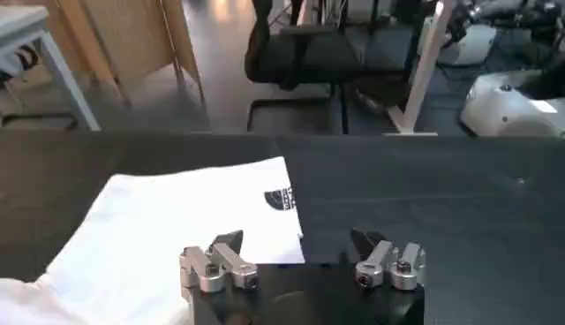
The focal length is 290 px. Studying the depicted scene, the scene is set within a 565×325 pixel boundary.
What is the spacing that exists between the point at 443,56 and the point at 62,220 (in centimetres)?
266.2

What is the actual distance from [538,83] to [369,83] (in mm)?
982

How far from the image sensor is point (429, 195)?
27.4cm

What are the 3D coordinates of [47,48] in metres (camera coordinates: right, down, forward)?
(-0.729, -0.362, 0.874)

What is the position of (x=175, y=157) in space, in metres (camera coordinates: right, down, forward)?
(-0.123, -0.010, 0.324)

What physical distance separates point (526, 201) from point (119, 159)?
419 millimetres

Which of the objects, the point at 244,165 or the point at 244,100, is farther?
the point at 244,100

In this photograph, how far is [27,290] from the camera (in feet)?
0.697

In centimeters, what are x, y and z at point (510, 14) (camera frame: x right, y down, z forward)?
(77.5, -51.9, 97.7)

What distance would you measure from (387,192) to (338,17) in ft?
6.020

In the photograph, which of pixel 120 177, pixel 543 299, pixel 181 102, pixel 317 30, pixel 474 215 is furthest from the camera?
pixel 181 102

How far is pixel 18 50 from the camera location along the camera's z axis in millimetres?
1379

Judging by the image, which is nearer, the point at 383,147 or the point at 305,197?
the point at 305,197

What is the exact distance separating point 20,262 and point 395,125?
1832 millimetres

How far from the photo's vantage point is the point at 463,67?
7.686 ft

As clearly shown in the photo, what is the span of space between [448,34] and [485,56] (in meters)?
1.142

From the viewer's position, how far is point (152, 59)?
2.141 meters

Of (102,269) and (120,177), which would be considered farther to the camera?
(120,177)

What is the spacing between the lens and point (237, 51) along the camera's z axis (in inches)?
109.72

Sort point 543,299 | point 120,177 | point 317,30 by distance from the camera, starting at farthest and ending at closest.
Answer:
point 317,30, point 120,177, point 543,299

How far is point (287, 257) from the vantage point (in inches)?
9.04

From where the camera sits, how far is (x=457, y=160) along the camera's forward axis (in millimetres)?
309

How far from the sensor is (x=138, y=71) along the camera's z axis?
2.063m
